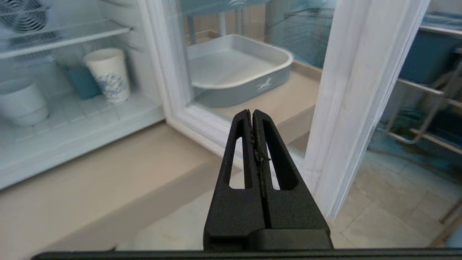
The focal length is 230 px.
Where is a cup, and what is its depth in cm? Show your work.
Pixel: (22, 103)
Edges: (19, 79), (26, 126)
Apparent span = √((26 - 19)² + (126 - 79)²) = 48 px
Actual span ≈ 9.6 cm
Distance from the camera = focal length × actual span / apparent span = 230 × 9.6 / 48 = 46.0 cm
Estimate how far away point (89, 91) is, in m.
0.52
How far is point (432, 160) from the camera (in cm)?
164.0
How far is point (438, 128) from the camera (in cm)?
151.7
